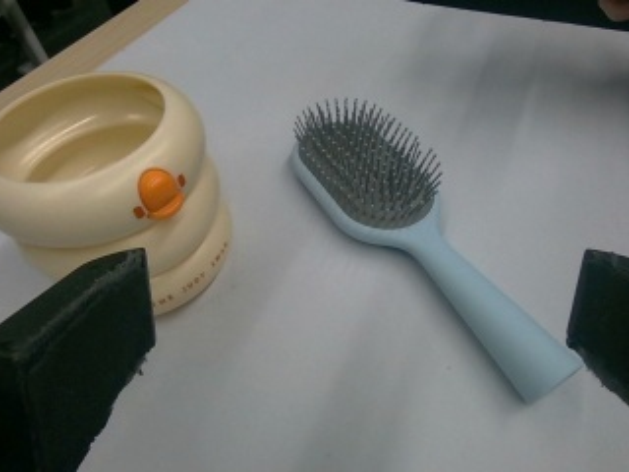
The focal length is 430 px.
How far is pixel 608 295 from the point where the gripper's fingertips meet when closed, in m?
0.056

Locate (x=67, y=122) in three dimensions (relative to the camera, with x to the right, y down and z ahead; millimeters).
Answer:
(-129, -59, 224)

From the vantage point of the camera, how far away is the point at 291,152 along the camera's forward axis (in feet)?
1.056

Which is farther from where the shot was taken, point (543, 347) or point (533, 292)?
point (533, 292)

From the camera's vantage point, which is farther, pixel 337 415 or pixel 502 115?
pixel 502 115

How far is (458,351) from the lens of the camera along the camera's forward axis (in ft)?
0.726

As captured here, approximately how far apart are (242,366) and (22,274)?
15.5 cm

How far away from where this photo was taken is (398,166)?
0.268 metres

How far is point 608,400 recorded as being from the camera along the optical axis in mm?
203

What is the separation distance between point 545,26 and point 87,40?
0.493m

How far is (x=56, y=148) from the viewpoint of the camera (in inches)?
8.87

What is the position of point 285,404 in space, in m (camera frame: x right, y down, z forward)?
(-0.014, 0.082, 0.208)

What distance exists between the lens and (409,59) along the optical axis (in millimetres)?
395

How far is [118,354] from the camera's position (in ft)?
0.241

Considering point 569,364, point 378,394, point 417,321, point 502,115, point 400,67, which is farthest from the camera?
point 400,67

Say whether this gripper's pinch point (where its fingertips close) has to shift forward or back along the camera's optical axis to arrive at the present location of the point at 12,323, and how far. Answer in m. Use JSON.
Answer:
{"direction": "back", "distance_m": 0.053}

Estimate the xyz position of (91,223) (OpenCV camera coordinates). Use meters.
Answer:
(-0.089, -0.005, 0.172)

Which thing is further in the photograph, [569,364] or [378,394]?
[378,394]

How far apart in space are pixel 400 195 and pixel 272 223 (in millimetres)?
84

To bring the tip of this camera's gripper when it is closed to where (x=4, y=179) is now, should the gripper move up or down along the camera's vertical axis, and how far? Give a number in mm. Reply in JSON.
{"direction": "up", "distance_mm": 29}

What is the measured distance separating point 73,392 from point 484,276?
0.677 ft

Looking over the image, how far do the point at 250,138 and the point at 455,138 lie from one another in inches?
6.21

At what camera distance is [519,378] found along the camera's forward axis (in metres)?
0.192

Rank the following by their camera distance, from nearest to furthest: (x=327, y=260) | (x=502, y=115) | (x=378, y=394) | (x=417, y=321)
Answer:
(x=378, y=394)
(x=417, y=321)
(x=327, y=260)
(x=502, y=115)

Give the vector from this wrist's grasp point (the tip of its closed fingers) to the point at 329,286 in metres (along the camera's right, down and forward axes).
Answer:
(-0.003, 0.022, 0.135)

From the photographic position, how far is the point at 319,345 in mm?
226
